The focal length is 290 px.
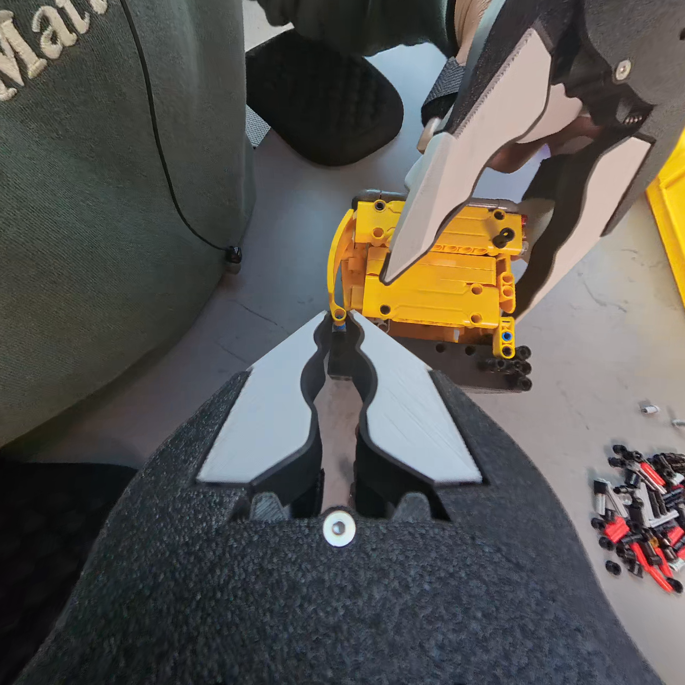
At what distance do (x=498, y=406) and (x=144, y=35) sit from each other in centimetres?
29.4

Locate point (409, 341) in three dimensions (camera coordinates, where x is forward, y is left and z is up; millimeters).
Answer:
(156, -36, 1)

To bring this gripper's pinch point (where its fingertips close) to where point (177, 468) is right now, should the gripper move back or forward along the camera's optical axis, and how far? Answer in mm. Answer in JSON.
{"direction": "back", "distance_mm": 87}

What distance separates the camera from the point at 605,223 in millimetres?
143

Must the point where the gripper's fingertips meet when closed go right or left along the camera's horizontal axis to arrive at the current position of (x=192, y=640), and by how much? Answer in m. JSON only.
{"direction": "left", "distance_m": 0.021}

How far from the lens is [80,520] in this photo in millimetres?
169

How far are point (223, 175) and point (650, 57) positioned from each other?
221 millimetres

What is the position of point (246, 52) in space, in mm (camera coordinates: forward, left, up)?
(304, 102, 307)

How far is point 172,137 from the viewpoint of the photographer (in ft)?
0.51

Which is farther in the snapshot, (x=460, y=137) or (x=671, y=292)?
(x=671, y=292)

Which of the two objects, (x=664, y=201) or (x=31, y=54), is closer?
(x=31, y=54)

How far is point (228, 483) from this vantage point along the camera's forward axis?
0.06 meters

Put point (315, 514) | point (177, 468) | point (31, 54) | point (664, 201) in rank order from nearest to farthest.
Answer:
1. point (177, 468)
2. point (31, 54)
3. point (315, 514)
4. point (664, 201)

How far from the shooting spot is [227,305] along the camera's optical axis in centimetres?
23.5

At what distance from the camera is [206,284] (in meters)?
0.22

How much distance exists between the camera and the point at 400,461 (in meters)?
0.07

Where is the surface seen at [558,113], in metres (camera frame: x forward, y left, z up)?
(0.135, -0.101, 0.107)

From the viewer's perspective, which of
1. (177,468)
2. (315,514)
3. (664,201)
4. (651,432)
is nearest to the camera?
(177,468)

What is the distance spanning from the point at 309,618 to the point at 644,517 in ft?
0.92

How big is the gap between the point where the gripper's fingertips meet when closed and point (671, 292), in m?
0.32

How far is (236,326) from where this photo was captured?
9.04 inches

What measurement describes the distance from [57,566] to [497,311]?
0.28 m

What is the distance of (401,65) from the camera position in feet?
1.08

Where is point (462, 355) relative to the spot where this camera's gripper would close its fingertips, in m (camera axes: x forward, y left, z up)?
(0.002, -0.065, -0.021)

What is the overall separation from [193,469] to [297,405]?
2.9 cm

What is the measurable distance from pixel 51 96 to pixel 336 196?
0.656 feet

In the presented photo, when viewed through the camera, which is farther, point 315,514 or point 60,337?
point 315,514
